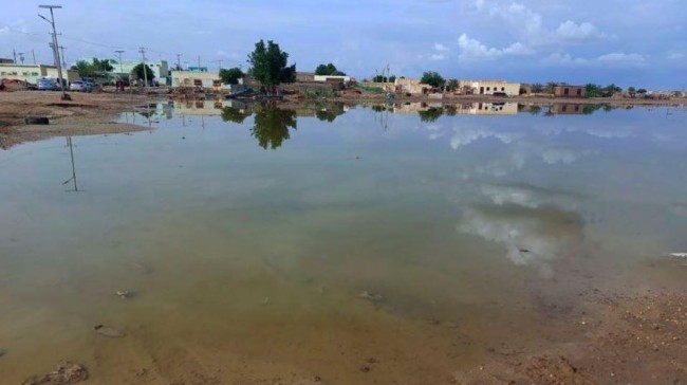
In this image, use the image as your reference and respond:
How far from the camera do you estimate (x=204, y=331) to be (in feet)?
18.7

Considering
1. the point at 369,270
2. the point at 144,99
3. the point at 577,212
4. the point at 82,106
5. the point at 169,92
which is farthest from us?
the point at 169,92

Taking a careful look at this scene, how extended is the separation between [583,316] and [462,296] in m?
1.65

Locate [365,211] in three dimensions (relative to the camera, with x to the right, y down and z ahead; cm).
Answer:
(52, 45, 1091)

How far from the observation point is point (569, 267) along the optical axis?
26.5 feet

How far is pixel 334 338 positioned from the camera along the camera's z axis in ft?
18.5

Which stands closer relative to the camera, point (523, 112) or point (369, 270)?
point (369, 270)

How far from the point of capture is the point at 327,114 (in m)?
43.5

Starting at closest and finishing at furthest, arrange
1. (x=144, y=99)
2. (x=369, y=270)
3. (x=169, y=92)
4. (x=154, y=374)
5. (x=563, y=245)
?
(x=154, y=374)
(x=369, y=270)
(x=563, y=245)
(x=144, y=99)
(x=169, y=92)

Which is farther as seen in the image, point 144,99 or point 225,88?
point 225,88

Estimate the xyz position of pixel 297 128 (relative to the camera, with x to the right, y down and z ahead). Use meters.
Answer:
(-3.06, -4.25, 30.11)

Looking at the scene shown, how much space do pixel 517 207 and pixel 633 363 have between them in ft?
21.9

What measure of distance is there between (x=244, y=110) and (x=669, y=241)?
3962cm

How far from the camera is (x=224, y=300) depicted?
645 centimetres

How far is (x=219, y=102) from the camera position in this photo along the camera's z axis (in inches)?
2315

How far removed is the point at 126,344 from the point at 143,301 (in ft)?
3.46

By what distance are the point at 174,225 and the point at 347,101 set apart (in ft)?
226

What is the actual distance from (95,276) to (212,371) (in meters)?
3.35

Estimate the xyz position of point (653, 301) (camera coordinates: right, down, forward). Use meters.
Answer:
(4.62, 1.63, 6.75)

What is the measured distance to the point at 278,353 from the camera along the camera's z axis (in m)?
5.28

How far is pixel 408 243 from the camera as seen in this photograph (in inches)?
350

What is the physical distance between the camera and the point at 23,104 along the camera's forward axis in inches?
1320
